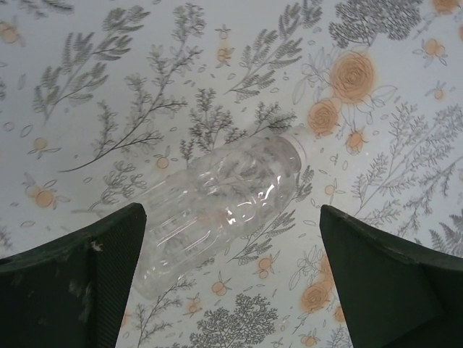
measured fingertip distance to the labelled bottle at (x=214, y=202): 9.3 cm
